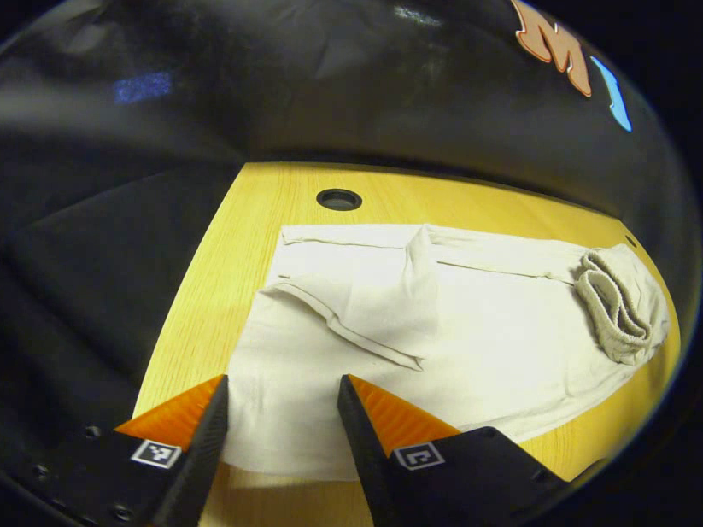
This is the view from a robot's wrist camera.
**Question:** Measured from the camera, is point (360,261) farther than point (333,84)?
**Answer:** No.

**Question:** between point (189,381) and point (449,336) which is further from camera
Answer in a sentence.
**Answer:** My answer is point (449,336).

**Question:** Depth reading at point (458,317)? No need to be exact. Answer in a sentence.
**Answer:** The depth is 21 centimeters.

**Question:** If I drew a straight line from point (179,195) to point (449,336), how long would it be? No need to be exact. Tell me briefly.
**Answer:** Just about 43 centimeters.

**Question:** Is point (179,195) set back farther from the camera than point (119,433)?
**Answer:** Yes.

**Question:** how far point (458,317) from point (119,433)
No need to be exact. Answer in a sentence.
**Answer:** It comes to 23 centimeters.

